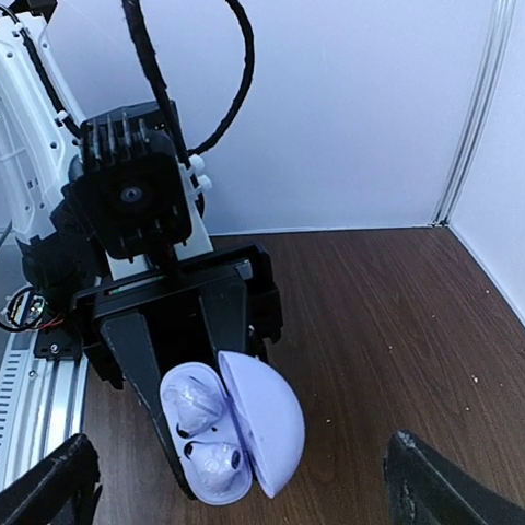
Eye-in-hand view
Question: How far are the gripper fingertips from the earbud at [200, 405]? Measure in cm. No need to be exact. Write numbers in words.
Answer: two centimetres

